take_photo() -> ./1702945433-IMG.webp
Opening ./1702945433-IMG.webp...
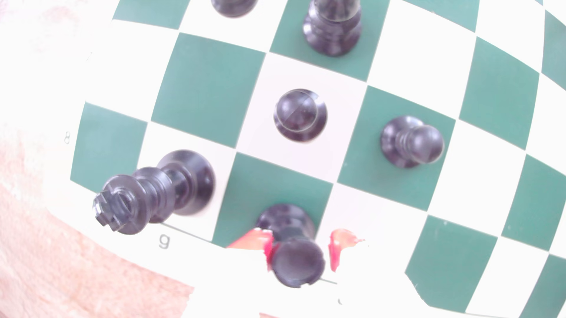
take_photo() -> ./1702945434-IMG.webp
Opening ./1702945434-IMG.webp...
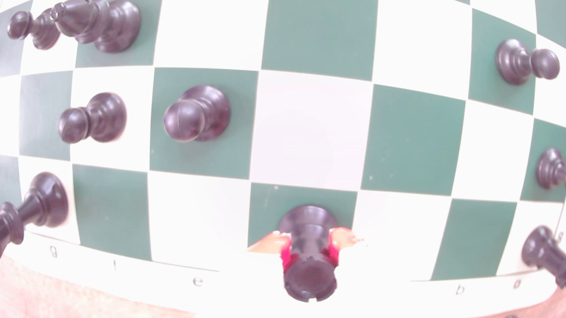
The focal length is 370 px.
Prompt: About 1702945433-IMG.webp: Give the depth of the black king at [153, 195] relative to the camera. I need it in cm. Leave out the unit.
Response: 8.8

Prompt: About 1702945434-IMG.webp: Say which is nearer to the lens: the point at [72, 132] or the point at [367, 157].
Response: point at [72, 132]

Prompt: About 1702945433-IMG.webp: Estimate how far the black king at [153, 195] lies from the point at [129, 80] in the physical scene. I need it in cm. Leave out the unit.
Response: 6.3

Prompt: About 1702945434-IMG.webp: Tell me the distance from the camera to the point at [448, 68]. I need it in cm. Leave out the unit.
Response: 11.3

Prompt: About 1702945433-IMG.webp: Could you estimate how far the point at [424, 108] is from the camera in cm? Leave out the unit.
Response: 12.2

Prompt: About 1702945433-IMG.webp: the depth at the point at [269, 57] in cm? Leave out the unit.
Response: 12.3

